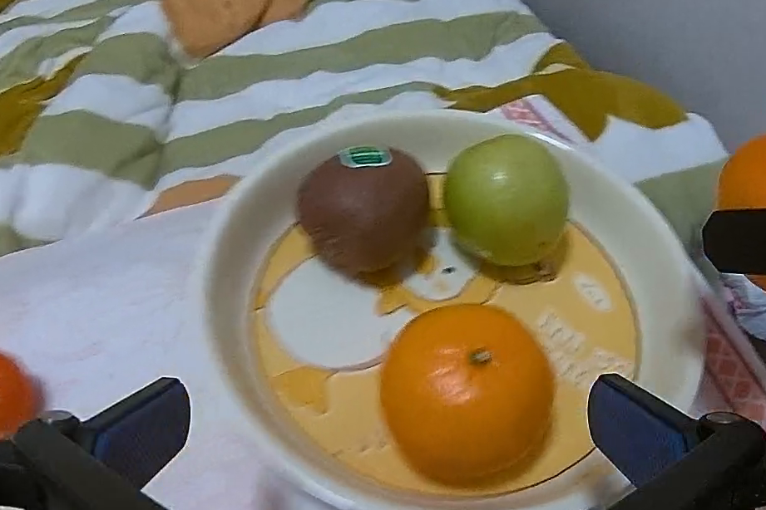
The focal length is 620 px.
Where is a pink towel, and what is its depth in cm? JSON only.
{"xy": [57, 311], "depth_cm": 24.8}
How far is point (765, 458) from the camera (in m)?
0.09
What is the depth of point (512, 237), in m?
0.25
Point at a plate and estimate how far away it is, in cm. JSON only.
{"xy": [224, 295], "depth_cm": 23.3}
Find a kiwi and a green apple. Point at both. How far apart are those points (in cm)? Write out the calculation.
Kiwi: pixel (363, 212), depth ≈ 24.5 cm
Green apple: pixel (506, 199), depth ≈ 24.6 cm
Difference across the image ≈ 5.7 cm
Depth difference = 24.6 − 24.5 = 0.1 cm
Distance = √(difference across the image² + depth difference²) = √(5.7² + 0.1²) = 5.7 cm
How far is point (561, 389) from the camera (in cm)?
23.3
